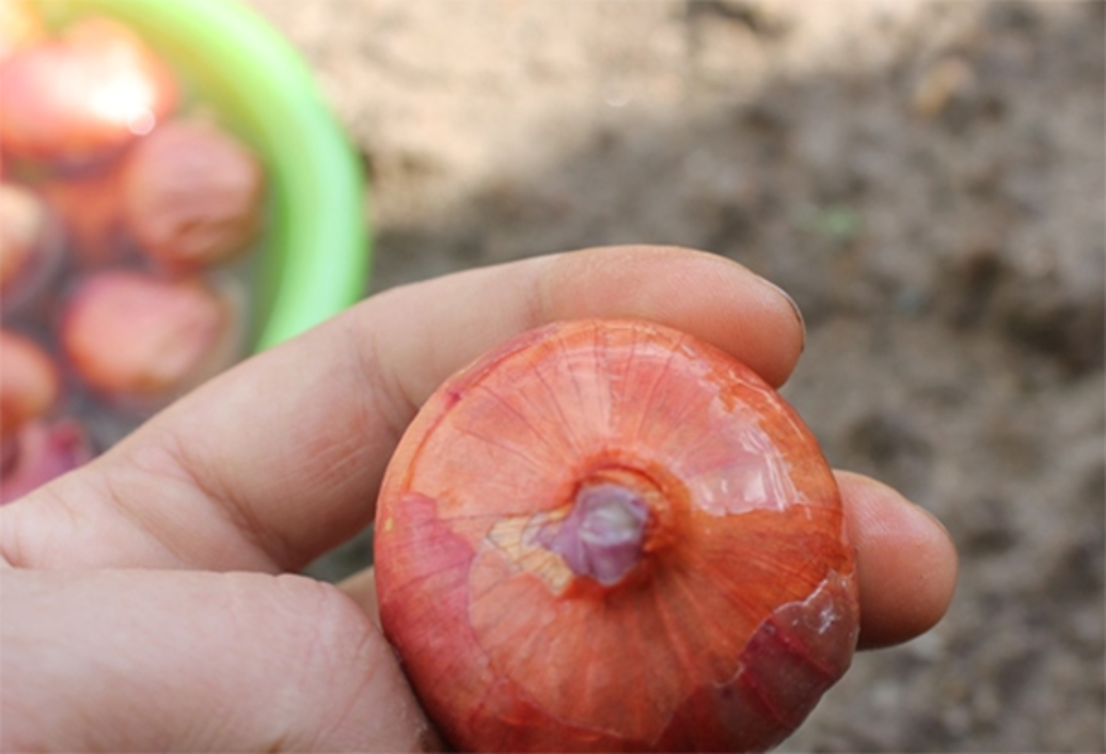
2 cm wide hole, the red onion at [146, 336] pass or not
no
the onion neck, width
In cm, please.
1.0
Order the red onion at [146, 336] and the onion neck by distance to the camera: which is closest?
onion neck
